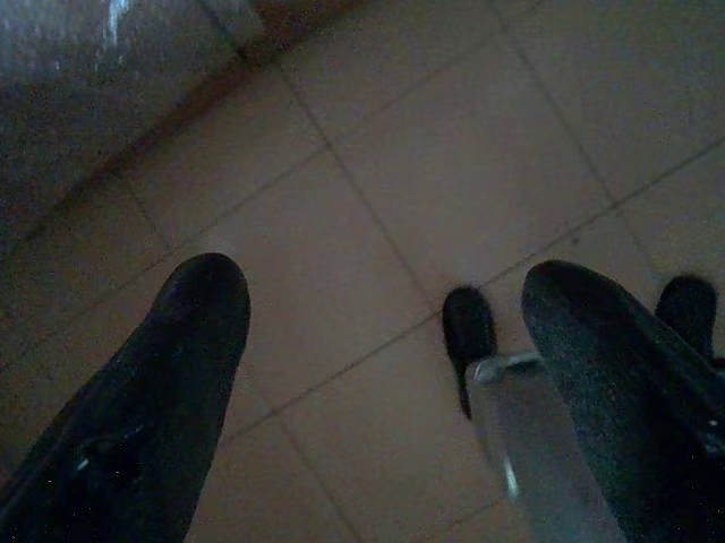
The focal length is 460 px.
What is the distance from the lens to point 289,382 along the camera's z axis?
0.702m

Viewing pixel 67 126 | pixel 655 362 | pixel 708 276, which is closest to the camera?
pixel 655 362

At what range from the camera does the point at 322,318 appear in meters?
0.689

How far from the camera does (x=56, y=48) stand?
0.319 meters

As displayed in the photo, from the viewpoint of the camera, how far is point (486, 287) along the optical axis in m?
0.657

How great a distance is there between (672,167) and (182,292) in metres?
0.705

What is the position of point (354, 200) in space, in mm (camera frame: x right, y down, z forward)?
(-18, -101, 668)

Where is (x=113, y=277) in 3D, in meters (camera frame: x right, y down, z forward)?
(-0.393, 0.011, 0.715)

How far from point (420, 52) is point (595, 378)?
64.4cm

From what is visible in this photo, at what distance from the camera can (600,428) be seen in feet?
0.248

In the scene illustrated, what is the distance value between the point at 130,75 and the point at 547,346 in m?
0.426

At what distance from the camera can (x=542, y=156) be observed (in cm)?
63.3

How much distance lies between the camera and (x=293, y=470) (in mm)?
712

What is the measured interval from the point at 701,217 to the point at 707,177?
0.177ft

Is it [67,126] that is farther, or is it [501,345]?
[501,345]

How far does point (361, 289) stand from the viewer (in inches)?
26.73

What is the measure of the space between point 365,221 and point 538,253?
0.814ft

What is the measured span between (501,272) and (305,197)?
30.1 centimetres

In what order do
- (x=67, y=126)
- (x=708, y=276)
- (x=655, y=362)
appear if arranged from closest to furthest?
(x=655, y=362), (x=67, y=126), (x=708, y=276)

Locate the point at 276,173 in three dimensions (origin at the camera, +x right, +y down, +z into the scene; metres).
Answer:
(-0.130, -0.141, 0.671)

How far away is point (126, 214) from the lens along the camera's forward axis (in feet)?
2.295

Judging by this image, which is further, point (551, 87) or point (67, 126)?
point (551, 87)

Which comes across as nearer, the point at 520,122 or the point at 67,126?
the point at 67,126
